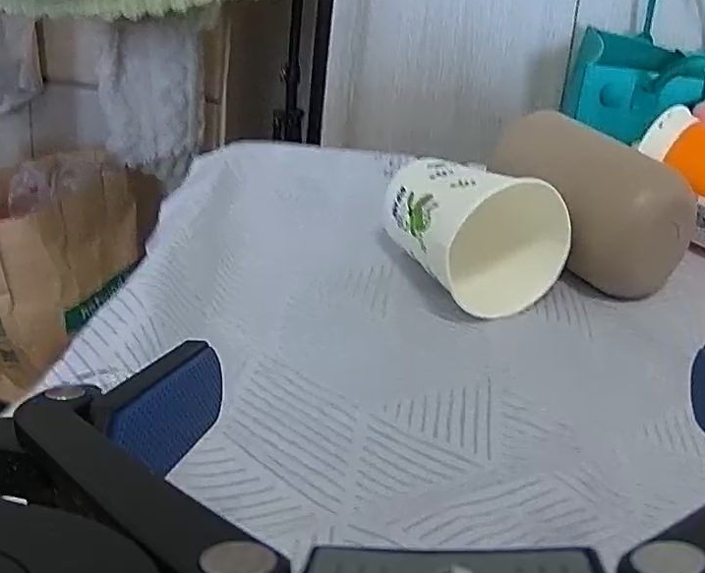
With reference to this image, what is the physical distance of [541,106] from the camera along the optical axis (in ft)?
3.222

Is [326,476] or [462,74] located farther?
[462,74]

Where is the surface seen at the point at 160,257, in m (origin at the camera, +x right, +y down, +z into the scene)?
(-0.081, -0.011, 0.304)

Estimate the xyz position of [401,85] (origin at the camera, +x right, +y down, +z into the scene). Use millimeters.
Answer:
(66, -276, 983)

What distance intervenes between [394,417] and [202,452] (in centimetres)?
7.2

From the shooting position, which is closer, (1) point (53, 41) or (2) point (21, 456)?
(2) point (21, 456)

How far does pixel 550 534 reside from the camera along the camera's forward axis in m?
0.217

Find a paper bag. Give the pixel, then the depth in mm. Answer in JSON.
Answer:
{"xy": [37, 259], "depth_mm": 906}

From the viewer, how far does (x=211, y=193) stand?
403 millimetres

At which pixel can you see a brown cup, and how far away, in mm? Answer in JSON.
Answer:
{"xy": [603, 215], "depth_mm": 337}

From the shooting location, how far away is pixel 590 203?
13.51 inches

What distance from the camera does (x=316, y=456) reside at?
246 mm

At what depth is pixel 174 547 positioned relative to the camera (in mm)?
68

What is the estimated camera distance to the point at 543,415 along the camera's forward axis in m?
0.273

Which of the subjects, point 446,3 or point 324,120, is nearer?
point 446,3

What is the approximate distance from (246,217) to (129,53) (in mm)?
650

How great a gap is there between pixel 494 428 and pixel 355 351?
2.71 inches

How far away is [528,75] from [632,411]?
77.8 centimetres

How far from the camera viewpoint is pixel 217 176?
1.378ft
